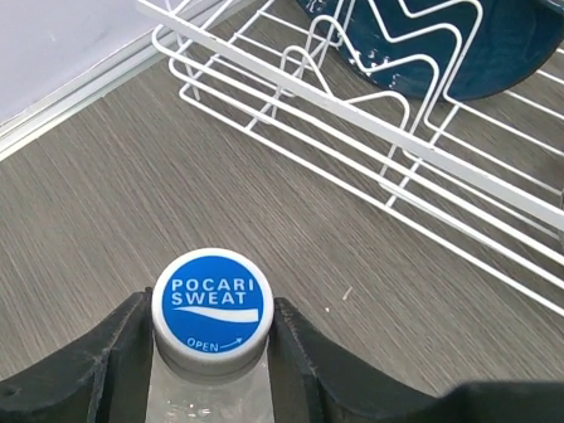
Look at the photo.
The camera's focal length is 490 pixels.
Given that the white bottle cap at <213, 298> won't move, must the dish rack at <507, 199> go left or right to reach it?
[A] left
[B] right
[A]
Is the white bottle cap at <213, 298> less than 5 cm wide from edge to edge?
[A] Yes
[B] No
[A]
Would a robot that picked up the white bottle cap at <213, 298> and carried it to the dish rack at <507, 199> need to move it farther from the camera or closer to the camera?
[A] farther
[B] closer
[A]
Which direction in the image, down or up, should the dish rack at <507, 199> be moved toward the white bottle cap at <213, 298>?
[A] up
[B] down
[B]
